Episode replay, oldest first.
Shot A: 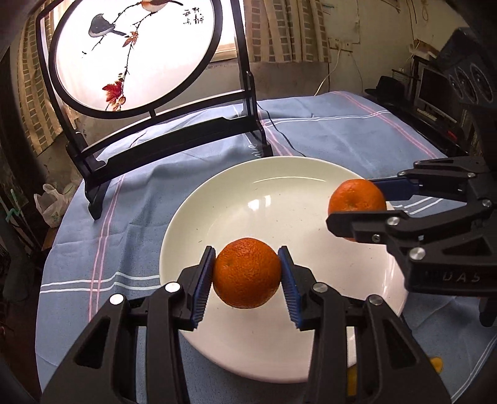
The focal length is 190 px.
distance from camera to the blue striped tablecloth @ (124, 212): 27cm
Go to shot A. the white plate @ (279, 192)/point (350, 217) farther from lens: the white plate @ (279, 192)
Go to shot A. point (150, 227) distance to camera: 24cm
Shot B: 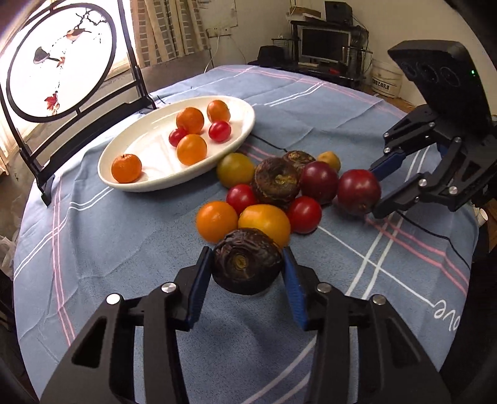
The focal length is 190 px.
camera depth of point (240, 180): 18cm
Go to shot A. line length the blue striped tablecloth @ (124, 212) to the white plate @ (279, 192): 24cm
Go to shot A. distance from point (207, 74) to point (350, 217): 98cm
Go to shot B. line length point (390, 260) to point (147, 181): 24cm
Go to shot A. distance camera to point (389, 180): 11cm
